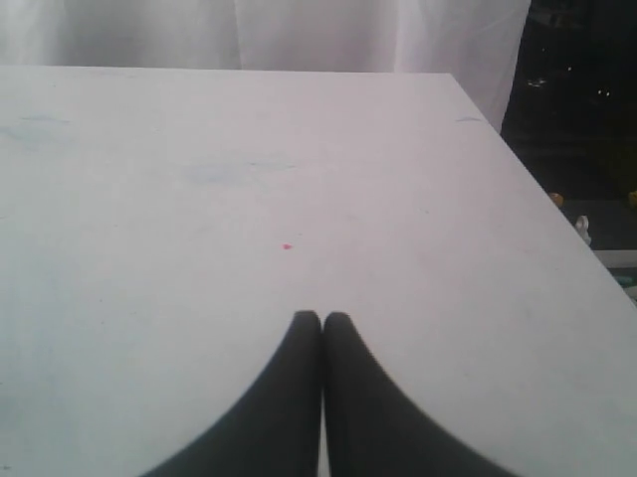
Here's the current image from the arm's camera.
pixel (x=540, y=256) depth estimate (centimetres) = 41.3
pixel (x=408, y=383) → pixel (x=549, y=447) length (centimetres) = 8.4
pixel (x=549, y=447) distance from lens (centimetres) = 27.9
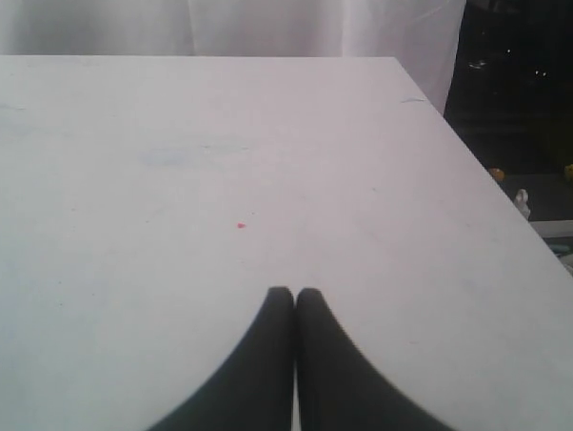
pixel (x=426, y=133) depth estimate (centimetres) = 55.5
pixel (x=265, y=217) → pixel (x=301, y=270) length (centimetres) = 7.1
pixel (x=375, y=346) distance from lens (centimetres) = 31.9
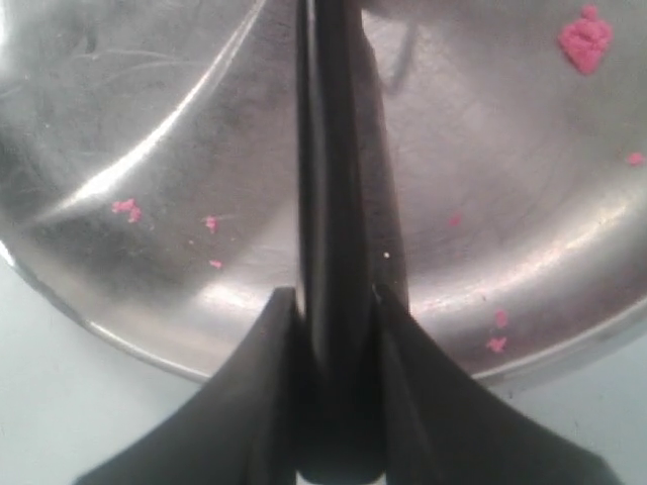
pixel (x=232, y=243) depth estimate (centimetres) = 14.2
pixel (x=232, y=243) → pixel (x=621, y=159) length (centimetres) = 10.4
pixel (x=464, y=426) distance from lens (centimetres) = 6.8
